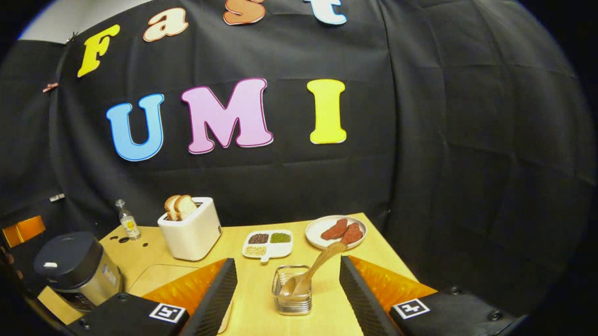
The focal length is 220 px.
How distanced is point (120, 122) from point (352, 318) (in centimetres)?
110.7

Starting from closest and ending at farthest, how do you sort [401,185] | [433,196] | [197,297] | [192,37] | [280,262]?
[197,297] → [280,262] → [192,37] → [433,196] → [401,185]

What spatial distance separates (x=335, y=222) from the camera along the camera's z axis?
0.720 meters

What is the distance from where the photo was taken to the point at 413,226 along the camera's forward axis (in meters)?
0.907

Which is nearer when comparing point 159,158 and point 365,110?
point 159,158

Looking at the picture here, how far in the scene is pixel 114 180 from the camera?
694 mm

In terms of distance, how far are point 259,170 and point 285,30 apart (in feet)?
2.383

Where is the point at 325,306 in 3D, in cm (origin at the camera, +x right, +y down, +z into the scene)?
(6.3, 33.3, 35.1)

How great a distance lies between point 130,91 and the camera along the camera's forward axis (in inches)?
24.80

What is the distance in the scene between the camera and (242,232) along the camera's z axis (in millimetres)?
714

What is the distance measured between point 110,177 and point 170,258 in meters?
0.567

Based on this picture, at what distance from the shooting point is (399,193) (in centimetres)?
98.0

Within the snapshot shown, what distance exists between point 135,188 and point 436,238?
1428 millimetres

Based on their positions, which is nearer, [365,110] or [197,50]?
[197,50]

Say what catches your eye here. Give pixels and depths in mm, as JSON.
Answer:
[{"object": "toaster", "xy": [190, 229], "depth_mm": 514}, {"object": "chopstick holder", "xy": [292, 297], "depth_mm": 323}]

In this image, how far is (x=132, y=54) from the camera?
0.584 metres

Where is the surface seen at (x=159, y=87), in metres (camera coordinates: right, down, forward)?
(-0.572, -0.382, 0.667)

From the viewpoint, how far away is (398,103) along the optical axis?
93.0 cm
